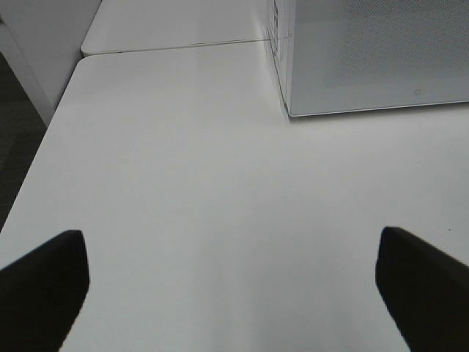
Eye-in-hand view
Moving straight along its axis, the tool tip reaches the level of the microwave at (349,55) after 36 cm.
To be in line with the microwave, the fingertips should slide 15 cm right.
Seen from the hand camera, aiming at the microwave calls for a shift up.
